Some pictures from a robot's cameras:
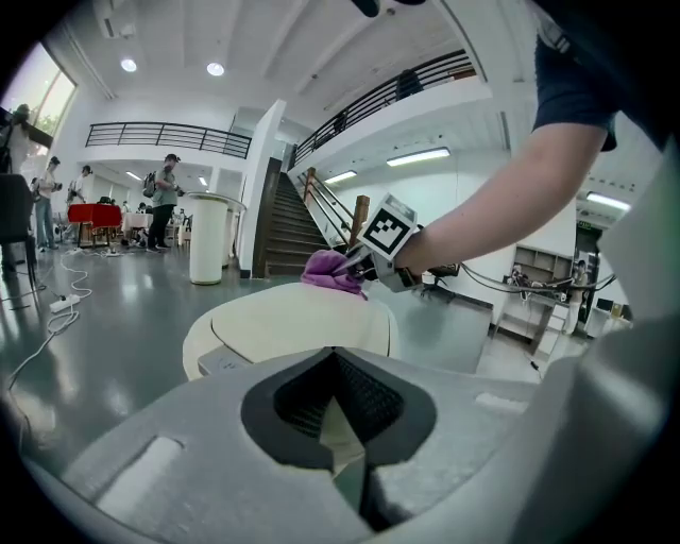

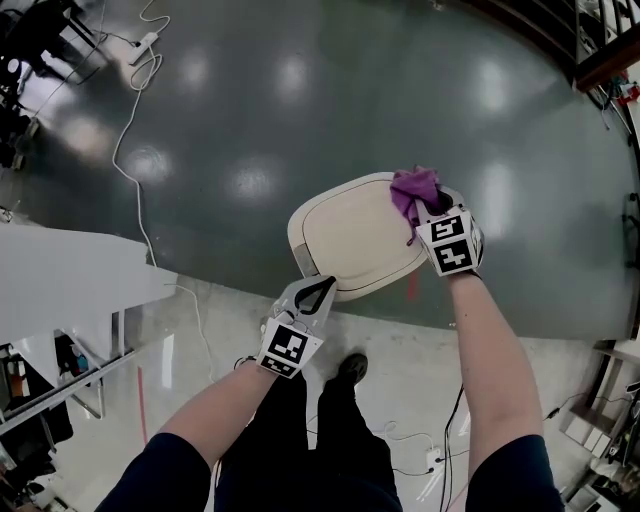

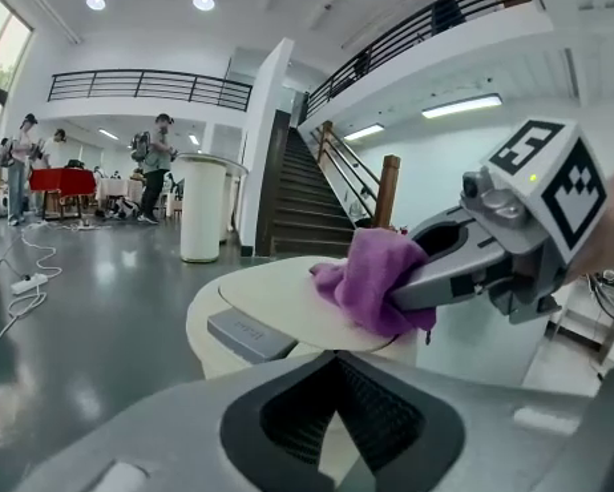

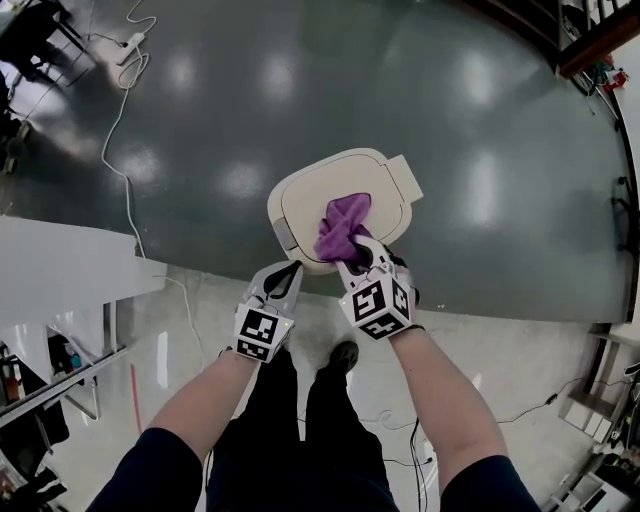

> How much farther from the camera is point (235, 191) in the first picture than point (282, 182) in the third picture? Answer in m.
1.79
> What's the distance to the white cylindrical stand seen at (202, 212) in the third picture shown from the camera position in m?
1.36
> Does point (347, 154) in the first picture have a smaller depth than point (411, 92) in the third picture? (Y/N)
N
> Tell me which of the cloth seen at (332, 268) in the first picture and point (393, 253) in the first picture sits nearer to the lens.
point (393, 253) in the first picture
